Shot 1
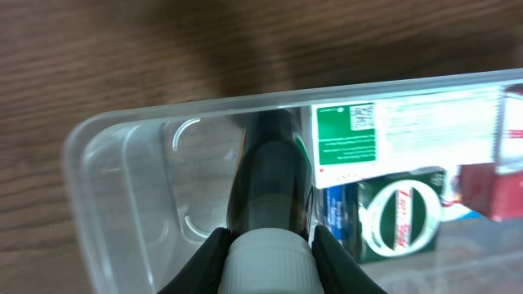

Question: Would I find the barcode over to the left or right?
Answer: right

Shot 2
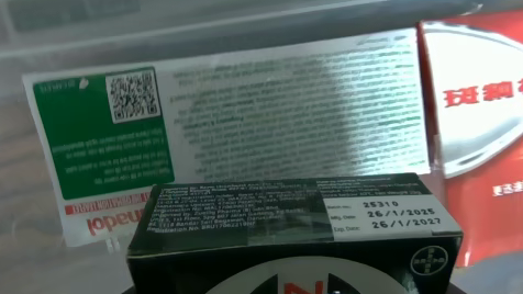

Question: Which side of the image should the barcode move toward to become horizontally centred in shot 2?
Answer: right

